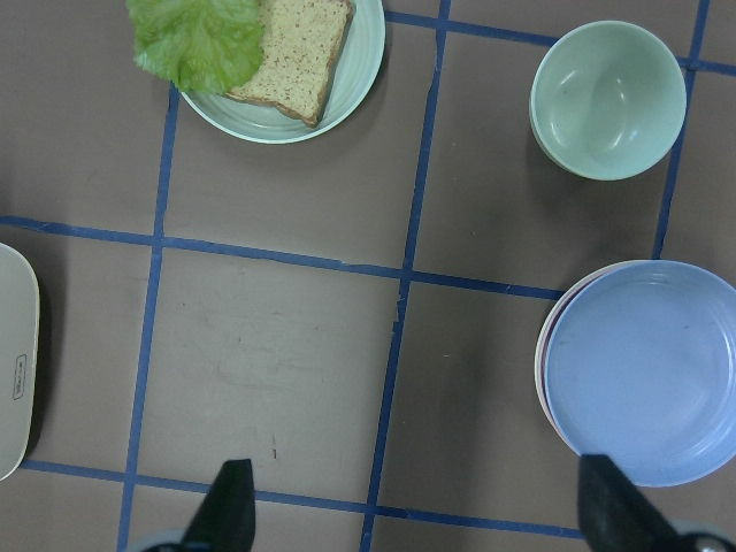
### If the hand keeps moving straight where it points, how far until the fingertips are level with the blue plate at pixel (639, 370) (centimetres)? Reply in plain English.
36.0 cm.

### what's the side-to-side gap from the fingers to the blue plate at pixel (639, 370)
In centimetres, please. Reply in plain English.
Probably 25.4 cm to the right.

